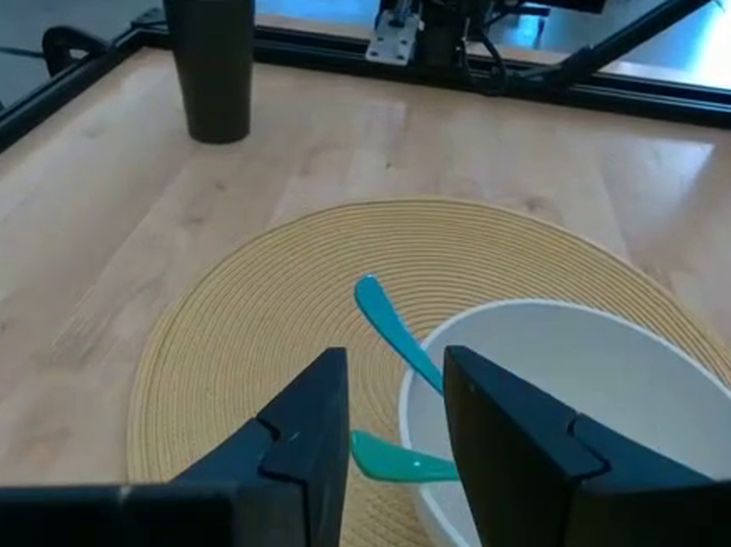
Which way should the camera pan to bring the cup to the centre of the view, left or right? Left
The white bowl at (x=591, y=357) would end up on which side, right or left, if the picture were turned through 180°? Left
